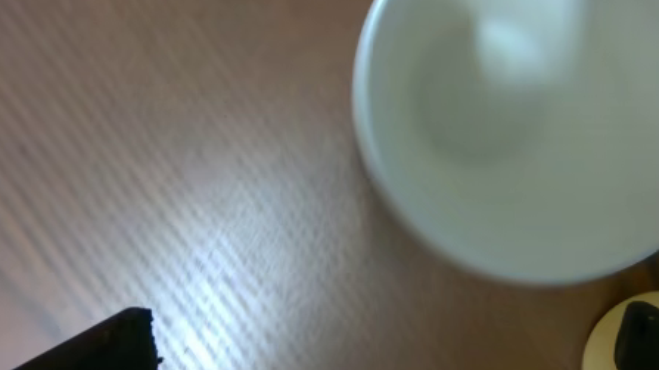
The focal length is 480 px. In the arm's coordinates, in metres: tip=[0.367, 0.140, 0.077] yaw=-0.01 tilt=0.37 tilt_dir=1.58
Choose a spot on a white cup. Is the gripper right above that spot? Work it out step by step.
White cup: at (559, 87)
Going straight down, the gripper lands at: (375, 229)
Offset right in the image ≈ 0.061 m
Offset up in the image ≈ 0.054 m
Image right, in the arm's axes = (cos(yaw), sin(yaw)) = (cos(-0.01), sin(-0.01)) = (1.000, -0.010)
Image up, in the arm's axes = (-sin(yaw), cos(yaw)) = (0.010, 1.000)
Move = offset right · image right + offset up · image up = 0.061 · (1.000, -0.010) + 0.054 · (0.010, 1.000) = (0.062, 0.053) m
Goal = tip + move = (0.367, 0.140) + (0.062, 0.053) = (0.429, 0.193) m
Length of the move = √(0.062² + 0.053²) = 0.082 m
Lined up (within 0.02 m)? 0.082 ≥ 0.02, so no
